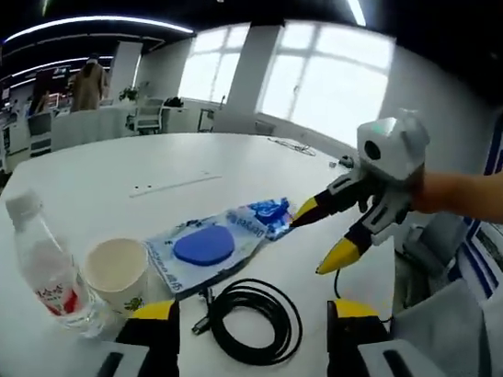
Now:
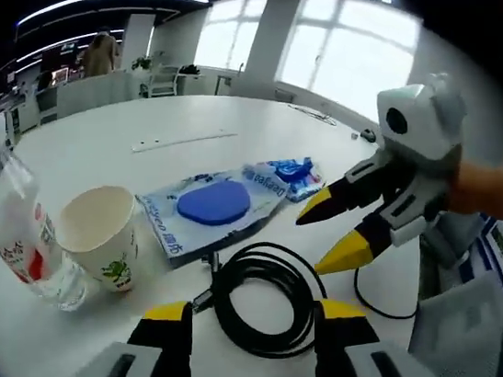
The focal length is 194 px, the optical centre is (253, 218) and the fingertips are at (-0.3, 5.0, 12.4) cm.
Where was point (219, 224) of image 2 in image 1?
[210, 265]
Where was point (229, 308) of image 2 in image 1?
[223, 330]
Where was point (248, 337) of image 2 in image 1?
[240, 351]
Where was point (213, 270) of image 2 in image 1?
[208, 302]
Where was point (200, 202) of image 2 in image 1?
[193, 246]
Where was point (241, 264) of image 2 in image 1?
[230, 296]
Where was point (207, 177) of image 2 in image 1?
[197, 223]
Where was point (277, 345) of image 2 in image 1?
[264, 356]
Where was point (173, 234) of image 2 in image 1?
[173, 274]
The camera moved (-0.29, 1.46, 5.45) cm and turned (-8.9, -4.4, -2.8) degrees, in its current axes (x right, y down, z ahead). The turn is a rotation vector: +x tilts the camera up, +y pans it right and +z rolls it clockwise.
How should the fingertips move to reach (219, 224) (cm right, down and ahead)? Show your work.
Same point in image 1: (210, 265)
Lens distortion: small
Corrected for the turn = (210, 265) rotated by (8.9, 4.4, 2.8) degrees = (225, 232)
Disparity in y = 232 − 224 = 8 px, too small to triangulate
Depth ≈ 23.6 cm
Right of the camera = (x − centre x) × depth ÷ focal length = (219 − 253) × 23.6 ÷ 194 = -4.1 cm
Down from the camera = (y − centre y) × depth ÷ focal length = (224 − 218) × 23.6 ÷ 194 = 0.7 cm
Offset = (right, down, depth) − fingertips = (-4.1, 0.7, 23.6) − (-0.3, 5.0, 12.4) = (-3.8, -4.3, 11.2) cm
Between the fingers? no
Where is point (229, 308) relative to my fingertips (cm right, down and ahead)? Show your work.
Same point in image 1: (223, 330)
Lens distortion: too large to triangulate
Depth ≈ 15.0 cm
Right of the camera ≈ -2.0 cm
Down from the camera ≈ 7.6 cm
Offset = (right, down, depth) − fingertips = (-2.0, 7.6, 15.0) − (-0.3, 5.0, 12.4) = (-1.7, 2.6, 2.6) cm
Between the fingers? no
